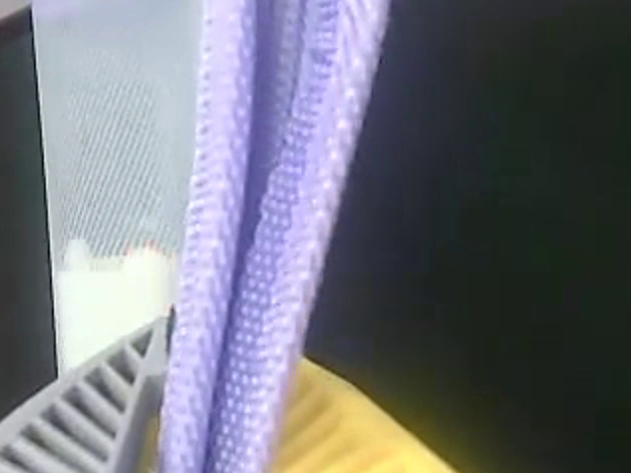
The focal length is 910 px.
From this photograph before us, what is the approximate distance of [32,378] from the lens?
1.053ft

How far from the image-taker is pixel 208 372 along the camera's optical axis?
0.107 meters

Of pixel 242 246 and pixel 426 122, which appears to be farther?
pixel 426 122

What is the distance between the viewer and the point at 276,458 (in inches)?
4.19

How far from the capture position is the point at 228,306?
0.353 ft

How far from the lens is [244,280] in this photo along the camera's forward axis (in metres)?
0.108

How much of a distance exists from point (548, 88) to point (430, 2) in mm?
90

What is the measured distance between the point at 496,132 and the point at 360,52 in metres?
0.286

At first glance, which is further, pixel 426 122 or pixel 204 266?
pixel 426 122

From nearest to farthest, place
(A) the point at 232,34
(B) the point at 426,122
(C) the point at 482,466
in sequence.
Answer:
(A) the point at 232,34 < (C) the point at 482,466 < (B) the point at 426,122

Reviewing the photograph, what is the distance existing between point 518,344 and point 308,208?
21.6 centimetres

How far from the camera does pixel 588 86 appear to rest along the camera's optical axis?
0.389 metres

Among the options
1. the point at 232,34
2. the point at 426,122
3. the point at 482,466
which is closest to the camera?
the point at 232,34

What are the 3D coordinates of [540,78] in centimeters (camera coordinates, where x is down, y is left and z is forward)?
(-6.9, -9.8, 39.8)

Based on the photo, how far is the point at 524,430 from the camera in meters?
0.286

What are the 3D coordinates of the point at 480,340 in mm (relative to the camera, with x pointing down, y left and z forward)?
(35, -55, 309)

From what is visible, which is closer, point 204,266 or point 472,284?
point 204,266

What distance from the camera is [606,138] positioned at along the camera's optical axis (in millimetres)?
365

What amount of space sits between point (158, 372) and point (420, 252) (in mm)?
227

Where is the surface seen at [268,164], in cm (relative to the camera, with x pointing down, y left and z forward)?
(-0.9, 0.6, 10.7)

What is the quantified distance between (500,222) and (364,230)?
5.1cm

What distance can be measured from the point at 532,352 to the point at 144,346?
19.9 centimetres

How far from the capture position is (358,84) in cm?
10.2
